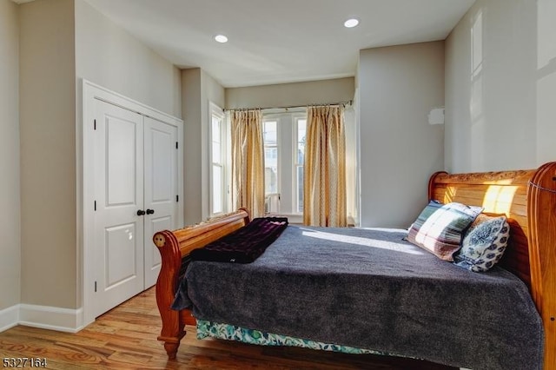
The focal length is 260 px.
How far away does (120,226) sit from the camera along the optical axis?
2.65m

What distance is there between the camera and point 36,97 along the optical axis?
227 centimetres

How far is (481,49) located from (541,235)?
171cm

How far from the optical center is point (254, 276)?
164cm

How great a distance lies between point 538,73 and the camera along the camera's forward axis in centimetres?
162

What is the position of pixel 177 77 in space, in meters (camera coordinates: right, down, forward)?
(-1.41, -1.50, 3.62)

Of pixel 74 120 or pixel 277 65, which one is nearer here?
pixel 74 120

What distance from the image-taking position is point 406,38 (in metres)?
2.92

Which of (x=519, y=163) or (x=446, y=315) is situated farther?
(x=519, y=163)

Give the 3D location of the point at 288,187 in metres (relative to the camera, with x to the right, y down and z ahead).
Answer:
(0.18, 0.04, 4.26)

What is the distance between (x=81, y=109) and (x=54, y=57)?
0.51 meters

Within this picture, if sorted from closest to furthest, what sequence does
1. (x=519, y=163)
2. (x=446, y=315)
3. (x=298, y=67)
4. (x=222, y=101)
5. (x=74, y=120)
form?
(x=446, y=315)
(x=519, y=163)
(x=74, y=120)
(x=298, y=67)
(x=222, y=101)

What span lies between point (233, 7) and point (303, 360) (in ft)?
9.80

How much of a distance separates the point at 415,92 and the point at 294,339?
291 cm

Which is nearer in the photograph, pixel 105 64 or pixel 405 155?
pixel 105 64

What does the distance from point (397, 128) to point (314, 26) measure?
4.86ft

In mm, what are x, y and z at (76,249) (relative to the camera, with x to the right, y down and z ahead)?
(-1728, 554, 2207)

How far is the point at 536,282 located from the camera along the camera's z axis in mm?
1377

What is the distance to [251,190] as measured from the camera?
415 centimetres

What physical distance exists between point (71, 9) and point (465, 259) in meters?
3.61

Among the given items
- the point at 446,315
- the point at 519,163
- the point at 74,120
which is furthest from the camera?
the point at 74,120

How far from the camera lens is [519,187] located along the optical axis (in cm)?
158

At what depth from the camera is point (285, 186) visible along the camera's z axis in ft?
14.0
